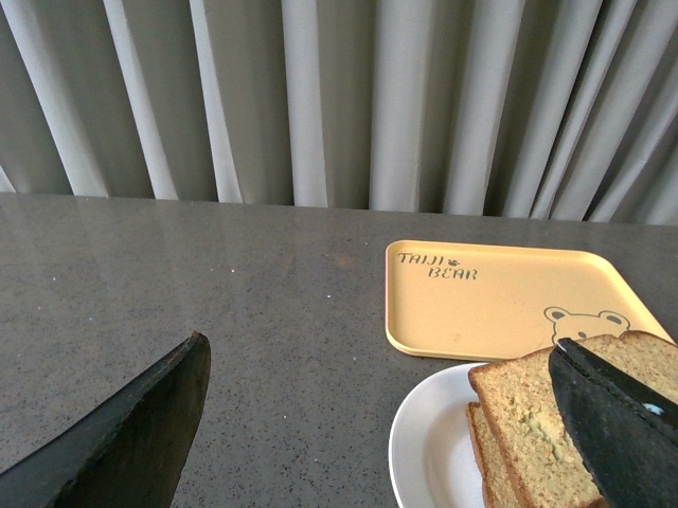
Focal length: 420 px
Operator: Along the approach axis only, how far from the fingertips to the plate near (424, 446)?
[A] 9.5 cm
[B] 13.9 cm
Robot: [B]
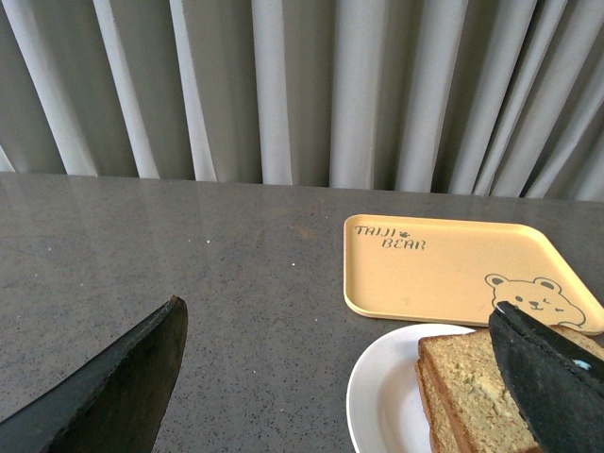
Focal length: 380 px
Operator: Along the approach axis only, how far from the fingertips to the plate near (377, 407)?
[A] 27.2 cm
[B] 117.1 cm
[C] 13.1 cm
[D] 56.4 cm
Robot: [C]
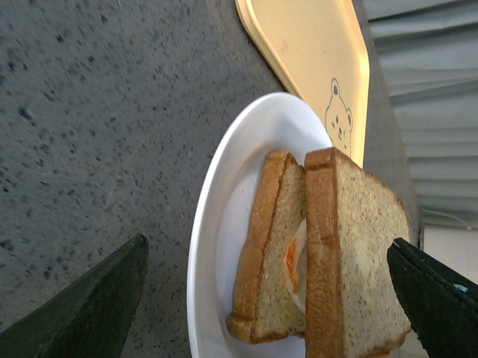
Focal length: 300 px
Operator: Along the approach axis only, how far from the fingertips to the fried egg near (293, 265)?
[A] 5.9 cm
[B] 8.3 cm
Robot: [A]
